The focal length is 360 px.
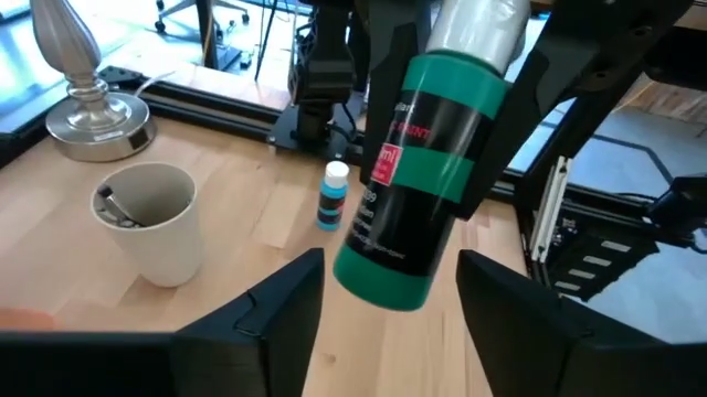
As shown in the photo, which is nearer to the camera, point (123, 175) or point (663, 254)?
point (123, 175)

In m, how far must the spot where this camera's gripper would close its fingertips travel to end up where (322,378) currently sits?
0.30

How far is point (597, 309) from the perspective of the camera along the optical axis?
1.50m

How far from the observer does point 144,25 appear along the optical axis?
2.53 meters

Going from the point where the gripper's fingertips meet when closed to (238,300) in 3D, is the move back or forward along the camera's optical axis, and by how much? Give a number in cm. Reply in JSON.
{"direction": "back", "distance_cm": 3.9}

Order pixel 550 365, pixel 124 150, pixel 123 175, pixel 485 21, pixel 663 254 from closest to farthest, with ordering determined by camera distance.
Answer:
pixel 550 365 → pixel 485 21 → pixel 123 175 → pixel 124 150 → pixel 663 254

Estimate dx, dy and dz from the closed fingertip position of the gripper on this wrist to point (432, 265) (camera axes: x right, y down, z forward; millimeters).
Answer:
(13, 0, 0)

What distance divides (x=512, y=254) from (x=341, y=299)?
0.868 feet

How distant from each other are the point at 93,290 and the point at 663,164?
125.47 inches

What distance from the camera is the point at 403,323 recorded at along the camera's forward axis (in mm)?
411

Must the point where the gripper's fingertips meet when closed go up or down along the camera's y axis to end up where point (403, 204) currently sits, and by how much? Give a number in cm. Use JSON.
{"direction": "up", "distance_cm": 1.8}

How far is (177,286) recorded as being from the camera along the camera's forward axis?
394mm

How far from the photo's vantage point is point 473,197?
10.8 cm

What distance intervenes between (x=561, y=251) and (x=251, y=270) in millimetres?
526

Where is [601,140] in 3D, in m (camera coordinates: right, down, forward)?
(1.745, -0.439, 2.526)

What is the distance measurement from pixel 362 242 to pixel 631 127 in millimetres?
3447

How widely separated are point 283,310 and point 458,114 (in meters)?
0.07

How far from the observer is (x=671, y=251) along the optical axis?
1.84m

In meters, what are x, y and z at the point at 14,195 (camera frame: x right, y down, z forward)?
(-0.421, -0.008, 0.435)

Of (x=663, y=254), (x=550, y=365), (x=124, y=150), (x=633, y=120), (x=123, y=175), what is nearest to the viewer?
(x=550, y=365)

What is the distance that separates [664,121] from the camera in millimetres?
2938

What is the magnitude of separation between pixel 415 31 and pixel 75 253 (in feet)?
1.49

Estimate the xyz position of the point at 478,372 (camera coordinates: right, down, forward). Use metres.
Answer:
(0.133, 0.186, 0.388)

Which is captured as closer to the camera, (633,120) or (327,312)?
(327,312)

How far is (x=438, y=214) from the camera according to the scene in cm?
10.4

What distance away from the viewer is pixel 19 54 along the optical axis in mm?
1978

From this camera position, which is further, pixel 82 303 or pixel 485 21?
pixel 82 303
